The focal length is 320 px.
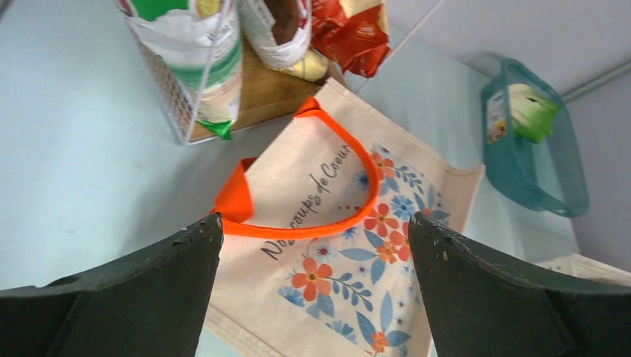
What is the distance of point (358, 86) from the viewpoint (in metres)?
0.587

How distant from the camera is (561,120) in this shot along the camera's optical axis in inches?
31.03

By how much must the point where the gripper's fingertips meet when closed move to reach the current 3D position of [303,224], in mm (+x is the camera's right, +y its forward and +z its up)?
(-14, 202, -31)

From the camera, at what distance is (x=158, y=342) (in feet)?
0.292

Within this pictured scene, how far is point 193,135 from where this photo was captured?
1.296 ft

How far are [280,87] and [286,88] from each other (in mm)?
11

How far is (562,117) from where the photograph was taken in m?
0.789

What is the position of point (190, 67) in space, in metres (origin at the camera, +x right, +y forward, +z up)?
(-0.119, 0.298, 0.104)

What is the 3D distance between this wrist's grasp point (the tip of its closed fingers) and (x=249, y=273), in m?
0.192

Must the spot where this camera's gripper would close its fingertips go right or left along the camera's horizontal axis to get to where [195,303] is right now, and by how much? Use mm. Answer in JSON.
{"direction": "left", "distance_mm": 43}

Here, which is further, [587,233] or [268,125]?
[587,233]

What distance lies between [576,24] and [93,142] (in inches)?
37.24

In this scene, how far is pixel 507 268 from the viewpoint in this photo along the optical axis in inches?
3.21

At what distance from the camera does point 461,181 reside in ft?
1.397

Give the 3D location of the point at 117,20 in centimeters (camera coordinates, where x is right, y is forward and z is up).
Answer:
(-26.0, 41.2, 20.6)

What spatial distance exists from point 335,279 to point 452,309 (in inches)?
8.99

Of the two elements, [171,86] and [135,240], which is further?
[171,86]

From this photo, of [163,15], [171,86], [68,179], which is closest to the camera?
[163,15]

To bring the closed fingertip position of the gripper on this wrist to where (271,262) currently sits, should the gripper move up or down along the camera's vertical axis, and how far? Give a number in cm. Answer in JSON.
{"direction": "down", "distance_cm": 6.6}

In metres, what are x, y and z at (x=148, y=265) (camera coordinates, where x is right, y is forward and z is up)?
(-0.045, 0.085, -0.023)

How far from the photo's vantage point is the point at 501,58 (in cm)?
80.2

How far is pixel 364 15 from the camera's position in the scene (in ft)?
1.345

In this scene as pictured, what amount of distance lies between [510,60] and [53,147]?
0.883 meters

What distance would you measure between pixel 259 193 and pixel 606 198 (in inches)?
34.83

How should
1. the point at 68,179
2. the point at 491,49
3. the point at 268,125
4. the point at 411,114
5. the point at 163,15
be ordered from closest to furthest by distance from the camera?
1. the point at 163,15
2. the point at 68,179
3. the point at 268,125
4. the point at 411,114
5. the point at 491,49

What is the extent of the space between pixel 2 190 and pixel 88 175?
0.067 metres
